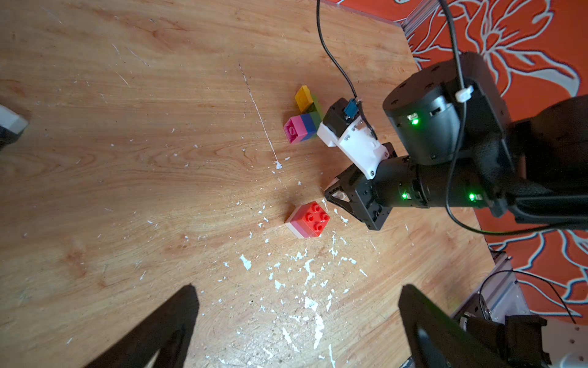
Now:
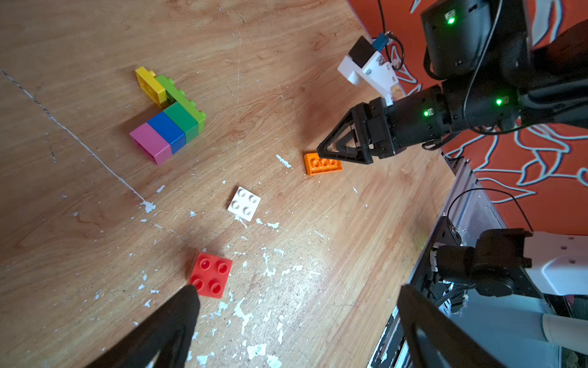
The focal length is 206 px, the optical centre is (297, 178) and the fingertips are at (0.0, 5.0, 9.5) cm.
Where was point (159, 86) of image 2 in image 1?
[310, 98]
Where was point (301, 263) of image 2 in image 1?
[356, 259]
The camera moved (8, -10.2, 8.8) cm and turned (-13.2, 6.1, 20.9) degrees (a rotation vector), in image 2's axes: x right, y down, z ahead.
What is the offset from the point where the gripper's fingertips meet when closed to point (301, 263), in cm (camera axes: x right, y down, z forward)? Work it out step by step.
Same point in image 1: (356, 259)
Lens distortion: small
With the camera's turn undone = (356, 259) rotated by (13.2, -6.1, -20.9) degrees = (346, 187)
Shift in y = 187 − 263 = -76 px
Pixels from centre = 187 − 178 = 9 px
Depth = (focal length × move down − pixels from centre × move ahead) ÷ shift = (206 × (-10.2) − 9 × 8.8) ÷ (-76) = (-2101.2 − 79.2) ÷ (-76) = -2180.4 ÷ (-76) = 28.7 cm
Right of the camera ≈ 0.7 cm
Down from the camera ≈ 11.2 cm
Offset = (right, down, depth) − fingertips = (0.7, 11.2, 28.7) − (0.0, 5.0, 9.5) = (0.7, 6.2, 19.2) cm
Between the fingers? no
